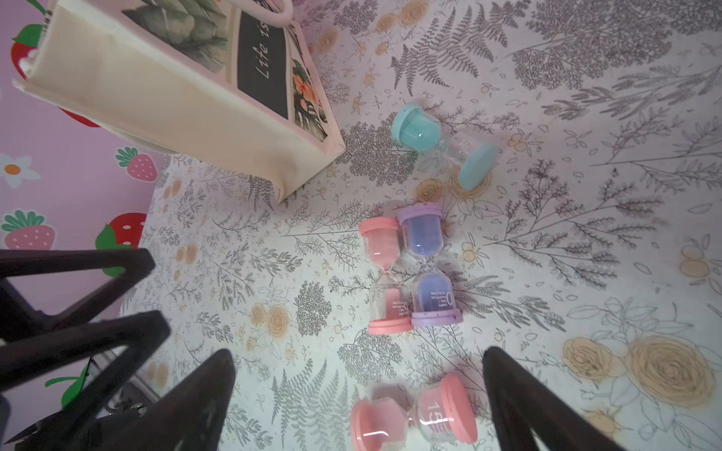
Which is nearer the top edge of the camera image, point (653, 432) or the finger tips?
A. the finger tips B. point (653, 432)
A

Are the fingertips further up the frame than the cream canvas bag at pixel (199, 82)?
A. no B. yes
A

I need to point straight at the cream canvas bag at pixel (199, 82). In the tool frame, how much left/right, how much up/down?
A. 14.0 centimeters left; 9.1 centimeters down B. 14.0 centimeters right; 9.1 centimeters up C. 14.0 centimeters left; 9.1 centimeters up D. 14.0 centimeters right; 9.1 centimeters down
C

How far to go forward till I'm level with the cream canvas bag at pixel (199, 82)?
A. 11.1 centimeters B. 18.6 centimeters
B

